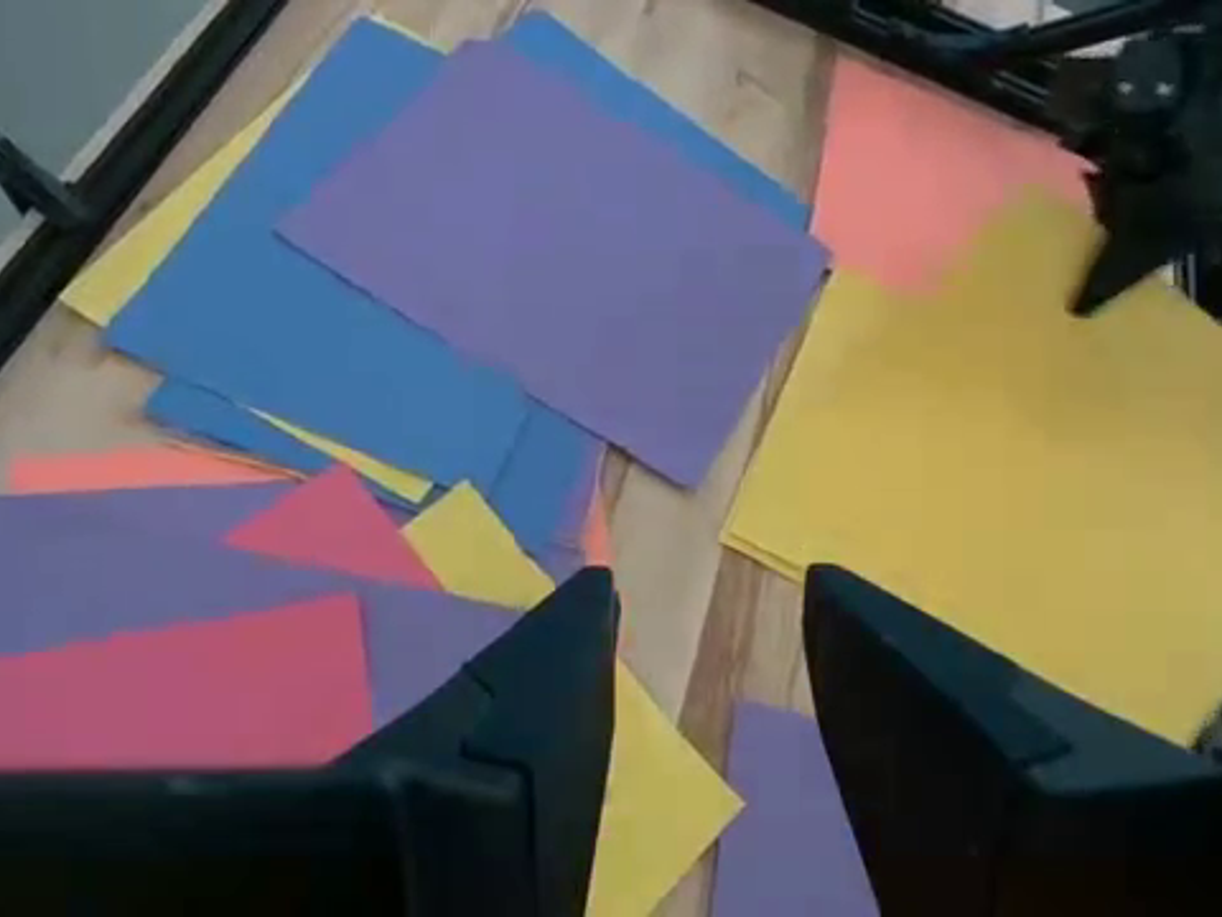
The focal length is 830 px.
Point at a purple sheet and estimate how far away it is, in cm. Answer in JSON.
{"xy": [520, 217], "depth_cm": 55.0}
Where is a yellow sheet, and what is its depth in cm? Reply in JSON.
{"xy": [1075, 475], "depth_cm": 56.3}
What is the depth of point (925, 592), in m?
0.509
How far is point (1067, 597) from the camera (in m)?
0.530
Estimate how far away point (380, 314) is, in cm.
49.7
